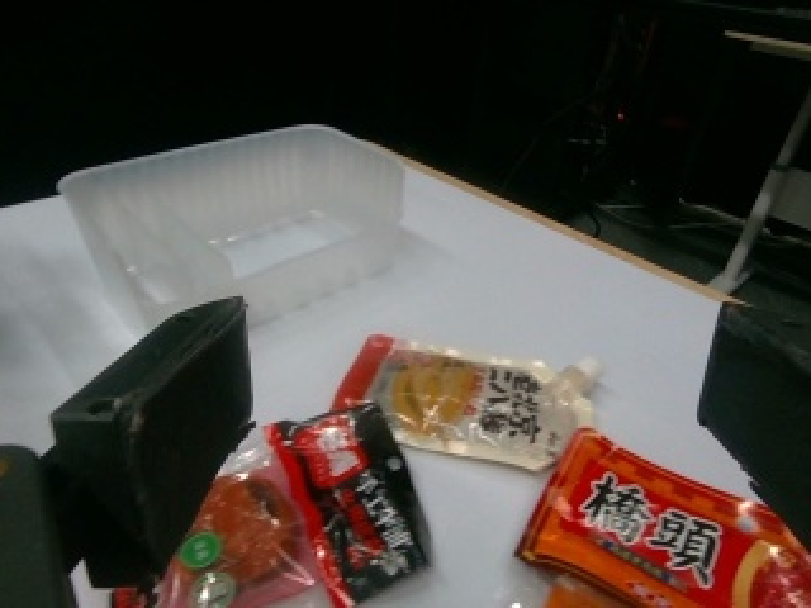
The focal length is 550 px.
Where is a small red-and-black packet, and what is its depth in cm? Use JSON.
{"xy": [340, 505], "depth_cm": 28.1}
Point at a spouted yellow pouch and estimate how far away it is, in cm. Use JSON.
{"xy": [472, 401], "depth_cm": 34.1}
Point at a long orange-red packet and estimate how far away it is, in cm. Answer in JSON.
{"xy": [655, 533], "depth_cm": 27.7}
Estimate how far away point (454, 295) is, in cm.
46.8
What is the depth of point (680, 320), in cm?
45.6
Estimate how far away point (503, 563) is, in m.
0.274
